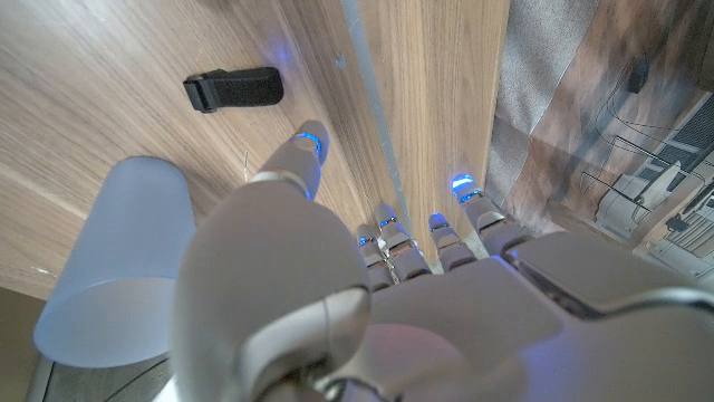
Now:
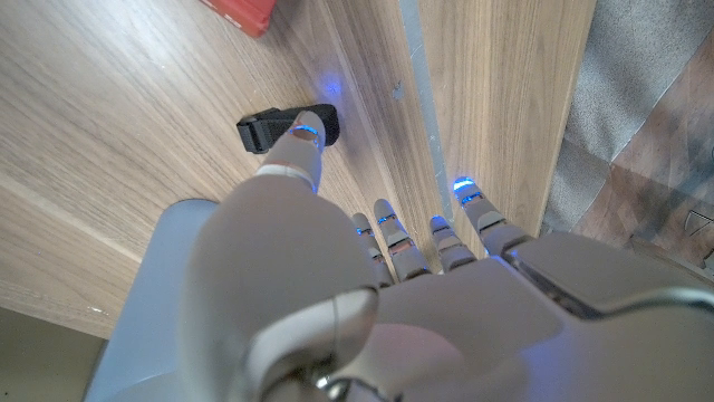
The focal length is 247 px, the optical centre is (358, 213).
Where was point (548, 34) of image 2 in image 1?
[472, 18]
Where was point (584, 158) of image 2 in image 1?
[511, 132]
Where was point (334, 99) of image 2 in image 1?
[278, 64]
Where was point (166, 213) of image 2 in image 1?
[115, 170]
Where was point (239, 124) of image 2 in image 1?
[185, 82]
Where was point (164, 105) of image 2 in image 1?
[106, 58]
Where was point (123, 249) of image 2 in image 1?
[69, 206]
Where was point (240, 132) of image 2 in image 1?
[187, 90]
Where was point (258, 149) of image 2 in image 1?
[206, 107]
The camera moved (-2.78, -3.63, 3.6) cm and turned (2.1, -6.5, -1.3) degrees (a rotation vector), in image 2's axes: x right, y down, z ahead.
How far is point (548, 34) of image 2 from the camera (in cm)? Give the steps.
Same point in image 1: (472, 18)
Lens distortion: small, but non-square pixels can throw off triangulation
Estimated depth ≈ 31.9 cm
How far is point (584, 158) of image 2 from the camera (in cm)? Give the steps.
Same point in image 1: (511, 132)
Lens distortion: small
Without the rotation = (511, 132) rotated by (-2.1, 6.5, 1.3) degrees = (553, 140)
Disparity in x = 553 − 584 = -31 px
Pixels from centre = 553 − 358 = 195 px
Depth = (focal length × move right − pixels from centre × move ahead) / disparity = (247 × (-2.78) − 195 × 3.6) / (-31) = (-686.66 − 702) / (-31) = -1388.66 / (-31) = 44.8 cm
